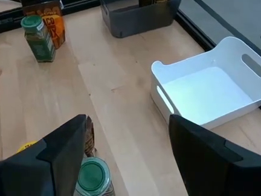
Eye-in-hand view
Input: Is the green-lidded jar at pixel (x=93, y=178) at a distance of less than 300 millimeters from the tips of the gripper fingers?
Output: Yes
